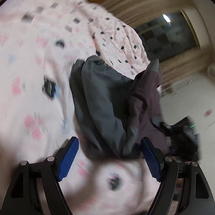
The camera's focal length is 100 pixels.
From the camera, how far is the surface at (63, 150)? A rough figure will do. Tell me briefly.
Along the camera's viewing axis, the surface at (63, 150) is 79 mm out.

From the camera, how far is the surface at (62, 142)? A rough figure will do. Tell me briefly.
Along the camera's viewing axis, the surface at (62, 142) is 99 mm out.

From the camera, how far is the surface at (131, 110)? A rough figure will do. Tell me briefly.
Along the camera's viewing axis, the surface at (131, 110) is 137 mm out.

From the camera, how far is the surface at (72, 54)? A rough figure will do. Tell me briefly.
Along the camera's viewing axis, the surface at (72, 54) is 194 mm out.

